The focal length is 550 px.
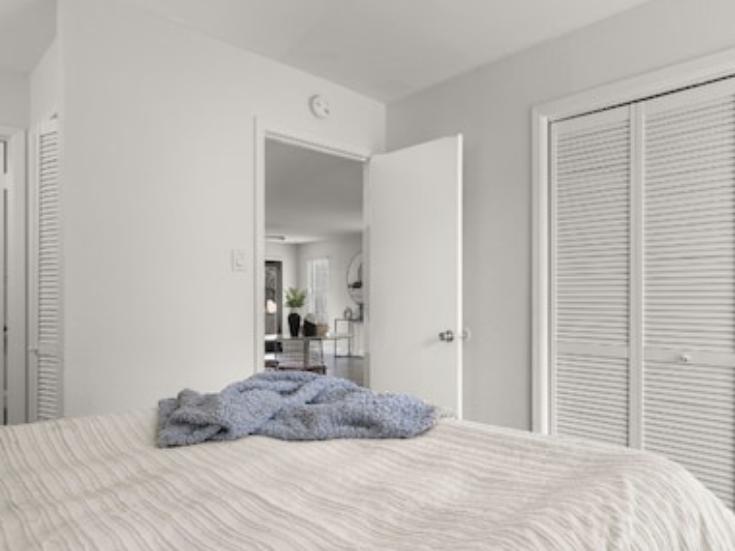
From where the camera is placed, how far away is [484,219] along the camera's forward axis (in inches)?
123

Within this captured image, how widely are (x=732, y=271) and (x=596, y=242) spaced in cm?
66

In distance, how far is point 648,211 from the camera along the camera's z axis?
2.35 meters

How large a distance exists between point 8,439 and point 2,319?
109 inches

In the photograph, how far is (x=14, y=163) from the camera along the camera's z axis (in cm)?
376

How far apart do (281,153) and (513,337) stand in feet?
10.4

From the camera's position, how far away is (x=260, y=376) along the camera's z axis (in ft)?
6.09

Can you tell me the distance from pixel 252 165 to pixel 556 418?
2.12m

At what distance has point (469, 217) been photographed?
322 centimetres

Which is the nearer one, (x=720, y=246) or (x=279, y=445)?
(x=279, y=445)

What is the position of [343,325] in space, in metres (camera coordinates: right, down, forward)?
(-0.40, 1.04, 11.40)

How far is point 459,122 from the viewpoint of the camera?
3.31m

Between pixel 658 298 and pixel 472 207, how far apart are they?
4.06ft

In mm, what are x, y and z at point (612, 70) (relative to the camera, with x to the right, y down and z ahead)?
(1183, -986, 2528)

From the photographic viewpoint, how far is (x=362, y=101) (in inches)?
146

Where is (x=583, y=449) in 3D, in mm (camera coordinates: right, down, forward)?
(484, 390, 1146)

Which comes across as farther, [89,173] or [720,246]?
[89,173]

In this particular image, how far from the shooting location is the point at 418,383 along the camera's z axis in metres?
3.20

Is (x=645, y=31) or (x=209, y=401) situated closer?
(x=209, y=401)

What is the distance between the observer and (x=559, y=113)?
2.73 metres

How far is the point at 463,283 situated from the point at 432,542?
2531 mm

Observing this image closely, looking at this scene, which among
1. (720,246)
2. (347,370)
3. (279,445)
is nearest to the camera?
(279,445)

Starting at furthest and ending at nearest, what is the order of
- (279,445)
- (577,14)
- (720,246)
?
(577,14) → (720,246) → (279,445)
